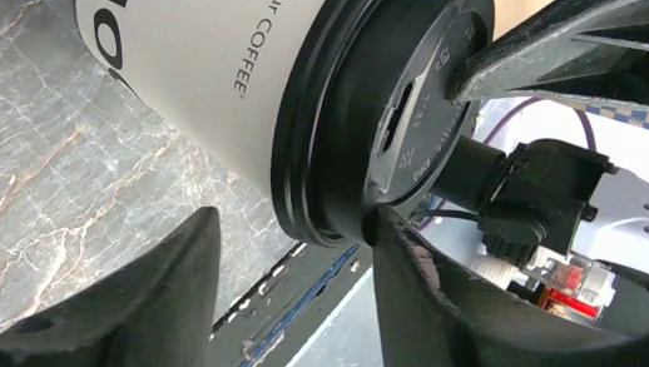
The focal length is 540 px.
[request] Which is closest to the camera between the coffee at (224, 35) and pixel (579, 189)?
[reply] The coffee at (224, 35) is closest.
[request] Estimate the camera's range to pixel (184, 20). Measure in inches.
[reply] Its depth is about 5.6 in.
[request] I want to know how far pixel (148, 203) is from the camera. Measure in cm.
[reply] Close to 24.7 cm.
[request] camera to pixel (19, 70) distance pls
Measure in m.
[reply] Looks like 0.172 m.
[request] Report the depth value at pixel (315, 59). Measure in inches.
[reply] 4.7 in or so.
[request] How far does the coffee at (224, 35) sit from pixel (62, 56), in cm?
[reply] Somewhere around 8.2 cm.
